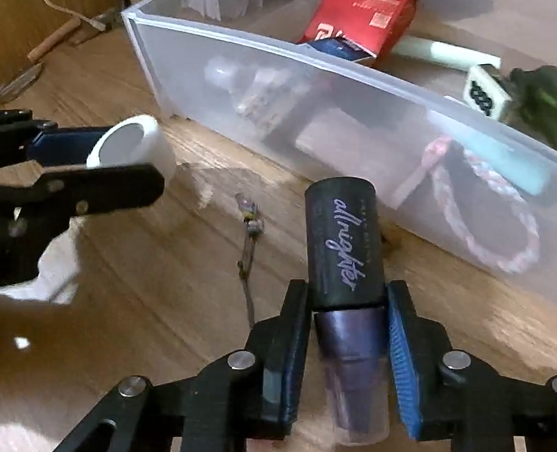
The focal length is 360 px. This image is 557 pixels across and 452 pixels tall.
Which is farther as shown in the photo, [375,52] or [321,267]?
[375,52]

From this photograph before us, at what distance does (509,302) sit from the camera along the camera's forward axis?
0.409 ft

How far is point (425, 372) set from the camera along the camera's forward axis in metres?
0.073

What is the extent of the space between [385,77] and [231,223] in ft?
0.328

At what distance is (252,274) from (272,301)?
0.016m

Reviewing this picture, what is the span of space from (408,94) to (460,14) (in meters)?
0.163

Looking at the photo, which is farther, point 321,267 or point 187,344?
point 187,344

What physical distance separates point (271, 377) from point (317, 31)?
203 mm

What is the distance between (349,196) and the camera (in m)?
0.114

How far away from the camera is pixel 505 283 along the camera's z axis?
12.9cm

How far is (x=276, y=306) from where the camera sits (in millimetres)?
144

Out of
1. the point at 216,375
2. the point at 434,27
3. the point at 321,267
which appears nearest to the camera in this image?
the point at 216,375

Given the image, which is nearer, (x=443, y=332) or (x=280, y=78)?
(x=443, y=332)

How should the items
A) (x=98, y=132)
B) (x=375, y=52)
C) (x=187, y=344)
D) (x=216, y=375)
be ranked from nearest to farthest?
(x=216, y=375) → (x=187, y=344) → (x=98, y=132) → (x=375, y=52)

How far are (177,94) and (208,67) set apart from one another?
0.170 feet

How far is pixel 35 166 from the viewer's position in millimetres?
225

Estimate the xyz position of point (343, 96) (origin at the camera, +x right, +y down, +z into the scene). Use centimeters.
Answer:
(2.0, -4.3, 11.2)

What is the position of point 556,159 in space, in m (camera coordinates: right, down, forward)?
(0.072, -0.017, 0.073)

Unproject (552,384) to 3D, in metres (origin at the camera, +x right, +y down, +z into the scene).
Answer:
(0.059, 0.038, 0.058)

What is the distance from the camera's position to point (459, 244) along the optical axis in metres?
0.134

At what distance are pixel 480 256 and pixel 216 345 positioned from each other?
0.113 meters

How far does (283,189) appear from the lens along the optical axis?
17.6 cm

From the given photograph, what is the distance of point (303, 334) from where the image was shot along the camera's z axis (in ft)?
0.311
